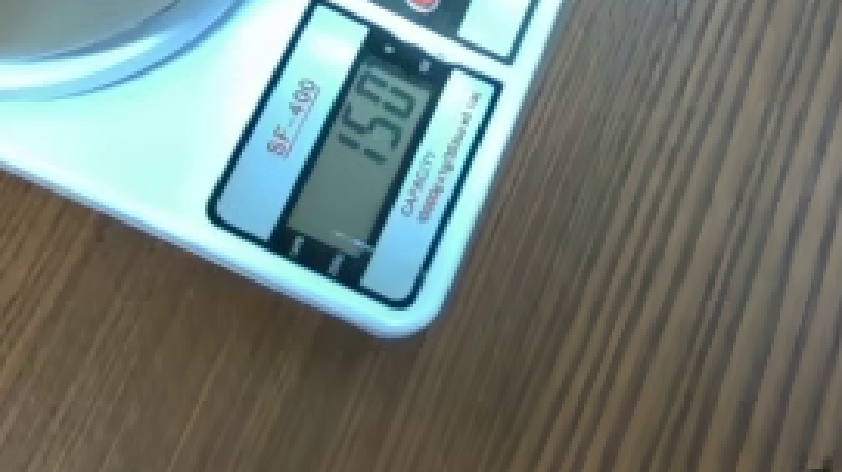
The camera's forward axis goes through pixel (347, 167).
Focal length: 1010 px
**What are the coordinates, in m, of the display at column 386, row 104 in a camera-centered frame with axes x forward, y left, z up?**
(0.263, -0.011, 0.016)

